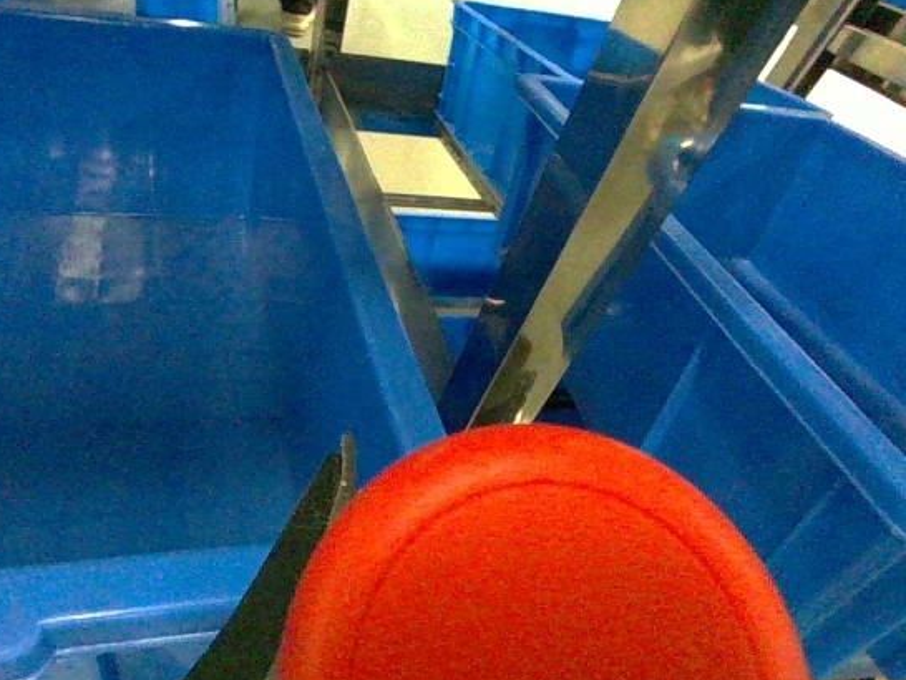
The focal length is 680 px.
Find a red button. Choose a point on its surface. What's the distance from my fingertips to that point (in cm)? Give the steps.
Where the fingertips would meet: at (445, 482), depth ≈ 10.0 cm
Red button: at (543, 579), depth ≈ 6.9 cm
Forward = object depth − fingertip depth = 6.9 − 10.0 = -3.1 cm
Right of the fingertips ≈ 0.7 cm
Down from the fingertips ≈ 0.3 cm
Distance = √(forward² + right² + down²) = √((-3.1)² + 0.7² + 0.3²) = 3.2 cm
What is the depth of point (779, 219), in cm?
72.1
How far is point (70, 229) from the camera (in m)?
0.562
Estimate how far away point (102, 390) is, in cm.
44.6
